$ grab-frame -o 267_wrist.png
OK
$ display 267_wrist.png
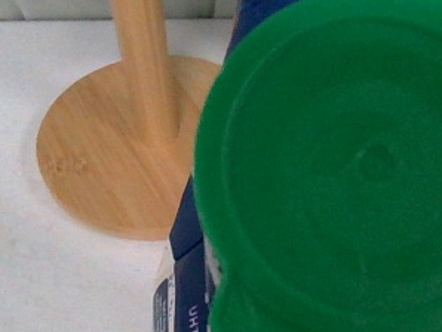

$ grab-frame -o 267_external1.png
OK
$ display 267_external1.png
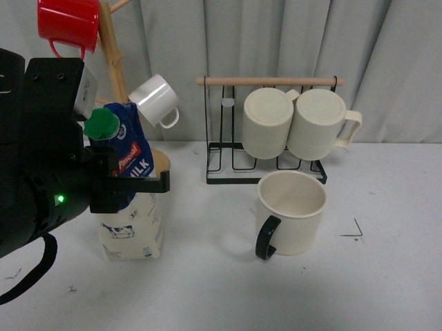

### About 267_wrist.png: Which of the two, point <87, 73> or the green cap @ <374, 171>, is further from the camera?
point <87, 73>

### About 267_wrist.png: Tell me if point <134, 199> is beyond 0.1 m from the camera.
yes

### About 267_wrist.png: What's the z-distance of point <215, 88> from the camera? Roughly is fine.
roughly 0.06 m

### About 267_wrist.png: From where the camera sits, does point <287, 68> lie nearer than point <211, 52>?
yes

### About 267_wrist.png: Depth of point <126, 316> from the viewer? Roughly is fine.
roughly 0.26 m

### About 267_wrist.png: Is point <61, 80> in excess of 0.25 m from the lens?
yes

